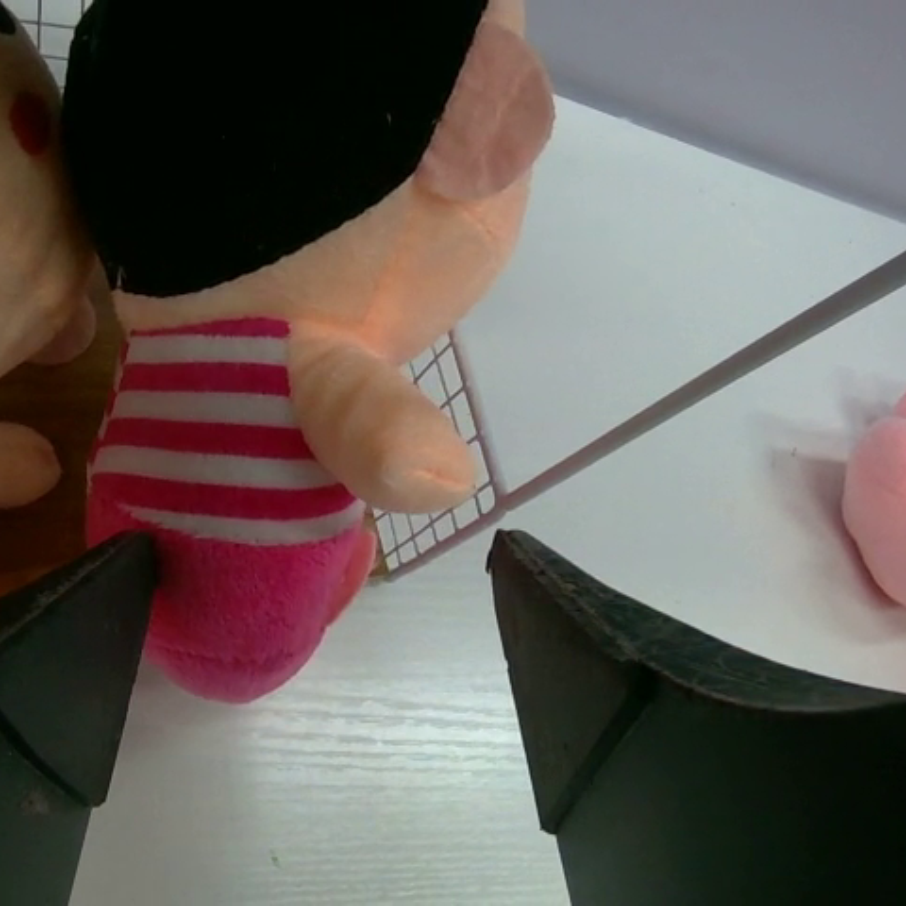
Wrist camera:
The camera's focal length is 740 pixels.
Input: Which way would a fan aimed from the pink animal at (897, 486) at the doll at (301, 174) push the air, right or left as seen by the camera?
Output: left
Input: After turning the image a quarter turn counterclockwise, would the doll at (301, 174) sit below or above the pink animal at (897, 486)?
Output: below
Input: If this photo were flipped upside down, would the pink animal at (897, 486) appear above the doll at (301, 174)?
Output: yes
